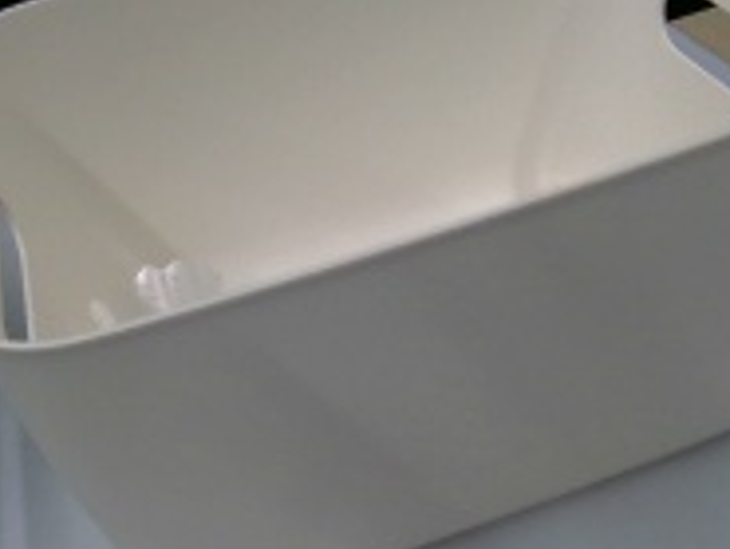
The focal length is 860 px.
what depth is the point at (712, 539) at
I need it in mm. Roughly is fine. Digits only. 280
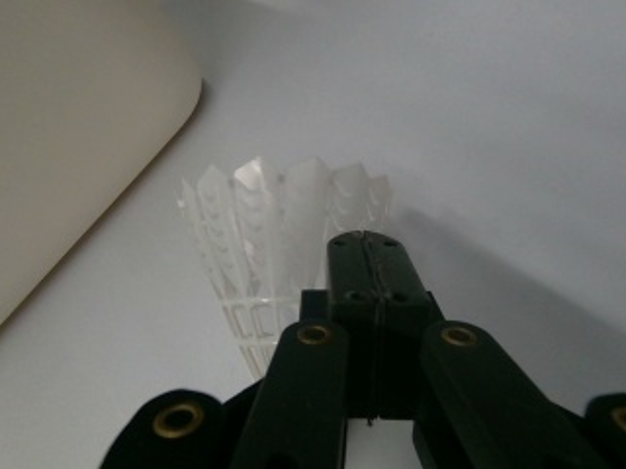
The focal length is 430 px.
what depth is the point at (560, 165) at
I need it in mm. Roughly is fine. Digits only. 124
